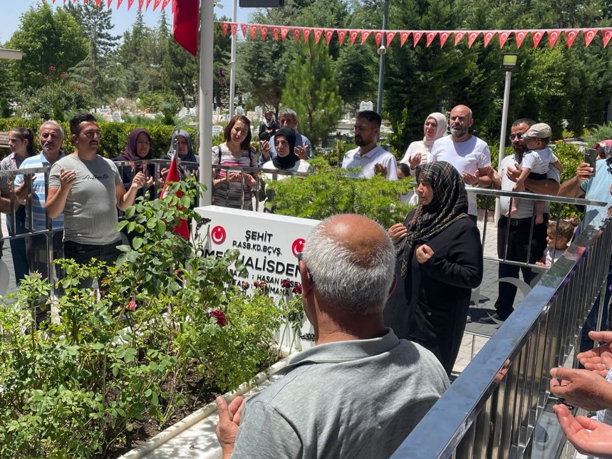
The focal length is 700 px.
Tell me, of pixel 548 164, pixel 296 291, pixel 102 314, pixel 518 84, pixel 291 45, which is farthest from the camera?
pixel 291 45

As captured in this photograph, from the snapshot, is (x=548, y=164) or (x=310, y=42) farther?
(x=310, y=42)

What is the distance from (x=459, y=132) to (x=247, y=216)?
8.88ft

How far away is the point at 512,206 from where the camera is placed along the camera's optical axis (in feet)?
21.9

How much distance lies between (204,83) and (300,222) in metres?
1.68

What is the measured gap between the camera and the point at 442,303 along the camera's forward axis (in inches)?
168

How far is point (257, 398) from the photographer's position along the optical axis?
5.47 ft

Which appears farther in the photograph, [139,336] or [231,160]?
[231,160]

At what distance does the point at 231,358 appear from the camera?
3.77 m

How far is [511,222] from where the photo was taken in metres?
6.83

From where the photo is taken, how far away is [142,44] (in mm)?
73399

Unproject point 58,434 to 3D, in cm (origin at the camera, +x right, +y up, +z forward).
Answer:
(-101, -84, 278)

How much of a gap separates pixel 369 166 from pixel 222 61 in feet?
152

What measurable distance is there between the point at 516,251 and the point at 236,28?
1212 cm

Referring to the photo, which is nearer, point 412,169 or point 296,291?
point 296,291

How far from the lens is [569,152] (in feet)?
51.7

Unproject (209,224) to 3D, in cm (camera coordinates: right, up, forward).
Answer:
(-74, 4, 537)

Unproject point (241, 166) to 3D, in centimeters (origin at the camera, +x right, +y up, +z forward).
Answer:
(-67, 66, 725)

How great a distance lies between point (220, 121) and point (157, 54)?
27.6 meters

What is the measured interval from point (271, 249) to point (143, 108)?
38813 mm

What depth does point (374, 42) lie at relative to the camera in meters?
30.9

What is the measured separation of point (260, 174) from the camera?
24.7ft

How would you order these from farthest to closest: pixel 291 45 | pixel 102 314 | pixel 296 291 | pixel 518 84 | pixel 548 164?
pixel 291 45 → pixel 518 84 → pixel 548 164 → pixel 296 291 → pixel 102 314
